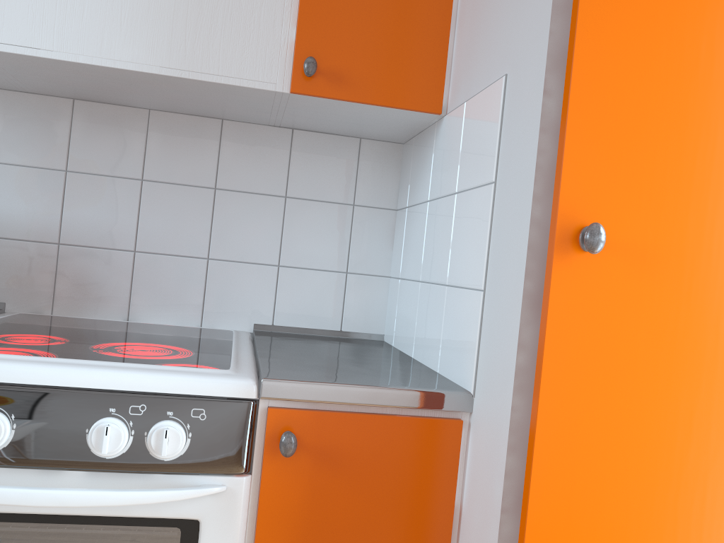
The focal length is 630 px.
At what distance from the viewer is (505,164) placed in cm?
104

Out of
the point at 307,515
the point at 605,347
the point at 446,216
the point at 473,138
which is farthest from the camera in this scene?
the point at 446,216

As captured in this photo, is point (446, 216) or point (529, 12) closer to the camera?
point (529, 12)

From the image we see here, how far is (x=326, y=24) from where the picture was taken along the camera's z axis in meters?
1.34

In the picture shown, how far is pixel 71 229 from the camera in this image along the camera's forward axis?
1.60 m

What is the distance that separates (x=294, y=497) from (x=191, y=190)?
2.96 feet

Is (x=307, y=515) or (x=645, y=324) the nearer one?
(x=645, y=324)

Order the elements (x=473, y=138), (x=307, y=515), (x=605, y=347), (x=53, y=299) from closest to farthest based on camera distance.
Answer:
(x=605, y=347), (x=307, y=515), (x=473, y=138), (x=53, y=299)

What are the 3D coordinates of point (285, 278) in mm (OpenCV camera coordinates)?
(-156, 39, 1688)

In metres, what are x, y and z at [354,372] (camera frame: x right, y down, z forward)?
(0.02, 0.20, 1.16)

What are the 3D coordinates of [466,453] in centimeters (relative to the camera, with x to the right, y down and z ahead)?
(21, 33, 108)

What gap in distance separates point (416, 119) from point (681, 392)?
0.85 meters

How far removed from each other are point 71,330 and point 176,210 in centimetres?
44

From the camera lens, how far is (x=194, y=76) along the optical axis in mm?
1304

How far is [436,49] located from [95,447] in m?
1.04

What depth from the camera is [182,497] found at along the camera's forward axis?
967mm

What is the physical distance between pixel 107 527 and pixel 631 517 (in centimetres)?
77

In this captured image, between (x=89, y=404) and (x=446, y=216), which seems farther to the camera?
(x=446, y=216)

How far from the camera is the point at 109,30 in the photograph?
4.19 feet

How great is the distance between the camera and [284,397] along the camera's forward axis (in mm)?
1021

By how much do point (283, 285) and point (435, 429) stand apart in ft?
2.41

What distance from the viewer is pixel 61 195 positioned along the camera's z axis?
1.59 m

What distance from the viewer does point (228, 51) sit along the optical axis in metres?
1.32
